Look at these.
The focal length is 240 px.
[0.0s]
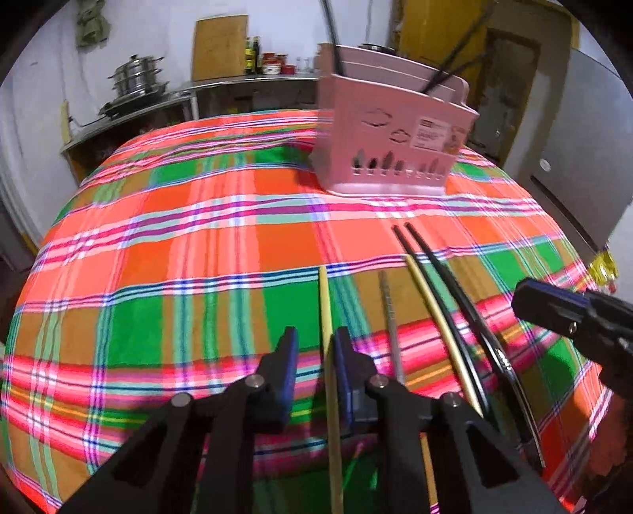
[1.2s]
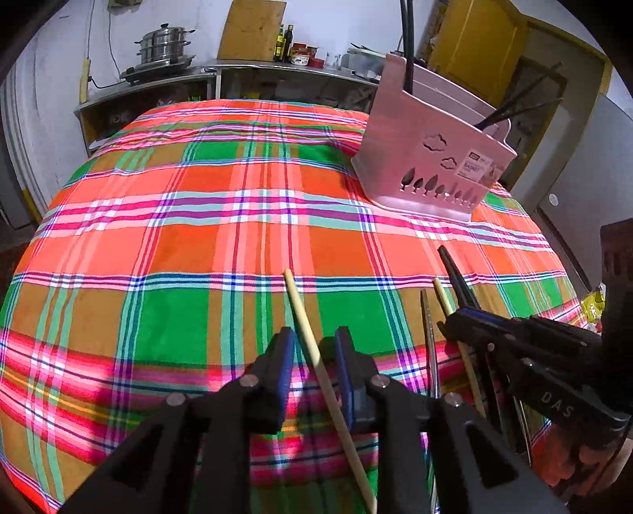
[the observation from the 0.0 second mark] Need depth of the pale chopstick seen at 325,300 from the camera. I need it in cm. ~14.1 cm
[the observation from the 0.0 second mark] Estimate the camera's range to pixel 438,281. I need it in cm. ~15.9 cm
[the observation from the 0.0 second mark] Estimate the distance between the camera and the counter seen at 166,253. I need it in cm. ~15.2 cm
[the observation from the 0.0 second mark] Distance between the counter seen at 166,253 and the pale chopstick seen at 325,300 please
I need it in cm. ~11.7 cm
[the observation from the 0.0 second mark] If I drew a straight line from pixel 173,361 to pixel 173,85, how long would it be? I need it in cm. ~161.0 cm
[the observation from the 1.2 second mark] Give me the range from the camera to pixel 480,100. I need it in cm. ~18.9 cm
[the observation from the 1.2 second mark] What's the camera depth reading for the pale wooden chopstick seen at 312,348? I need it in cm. ~12.4 cm
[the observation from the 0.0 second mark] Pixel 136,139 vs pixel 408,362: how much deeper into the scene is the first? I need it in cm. ~23.1 cm
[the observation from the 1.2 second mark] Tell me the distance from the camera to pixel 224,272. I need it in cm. ~13.9 cm
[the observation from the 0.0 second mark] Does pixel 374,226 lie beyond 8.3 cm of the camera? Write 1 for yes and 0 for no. 1
